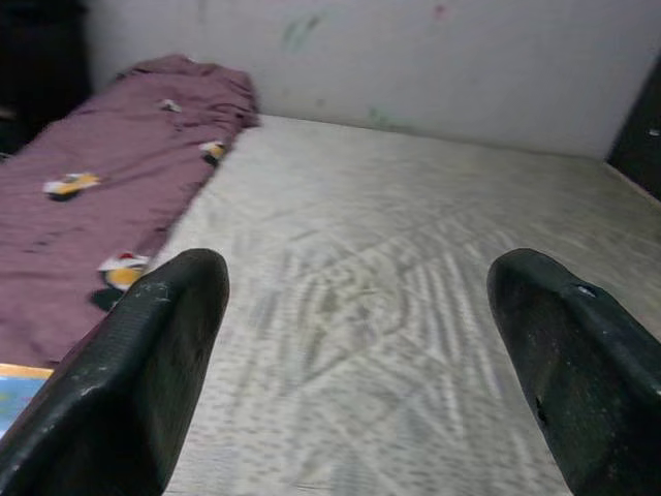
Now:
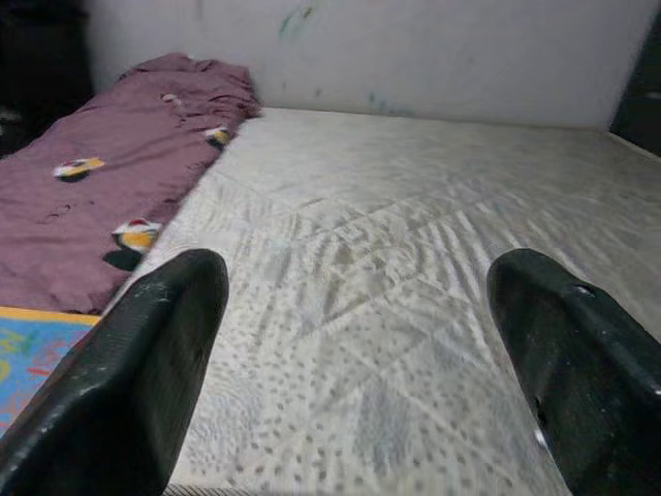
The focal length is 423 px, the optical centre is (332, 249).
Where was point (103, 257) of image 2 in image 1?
[88, 298]
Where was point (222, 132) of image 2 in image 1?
[218, 147]
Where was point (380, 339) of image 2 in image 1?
[356, 404]
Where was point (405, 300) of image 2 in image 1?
[384, 359]
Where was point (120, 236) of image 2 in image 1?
[107, 272]
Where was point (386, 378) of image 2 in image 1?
[358, 451]
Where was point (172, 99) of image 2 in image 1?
[170, 106]
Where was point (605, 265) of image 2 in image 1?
hidden
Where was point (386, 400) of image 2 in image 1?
[356, 476]
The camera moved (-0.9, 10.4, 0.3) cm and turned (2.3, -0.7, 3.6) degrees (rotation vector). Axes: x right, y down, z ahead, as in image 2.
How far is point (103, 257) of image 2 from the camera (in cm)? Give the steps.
Match in image 1: (88, 298)
Lens distortion: small
Corrected for the turn = (88, 298) rotated by (-2.3, 0.7, -3.6) degrees = (97, 330)
Shift in y = 330 - 257 = 73 px
Pixels from centre = 330 - 249 = 81 px
Depth = (focal length * move down - pixels from centre * move ahead) / shift = (423 * 10.4 - 81 * 0.3) / 73 = (4399.2 - 24.3) / 73 = 4374.9 / 73 = 59.9 cm
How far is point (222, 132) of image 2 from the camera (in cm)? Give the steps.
Match in image 1: (218, 147)
Lens distortion: small
Corrected for the turn = (218, 147) rotated by (-2.3, 0.7, -3.6) degrees = (219, 172)
Shift in y = 172 - 132 = 40 px
Pixels from centre = 172 - 249 = -77 px
Depth = (focal length * move down - pixels from centre * move ahead) / shift = (423 * 10.4 - (-77) * 0.3) / 40 = (4399.2 - (-23.1)) / 40 = 4422.3 / 40 = 110.6 cm
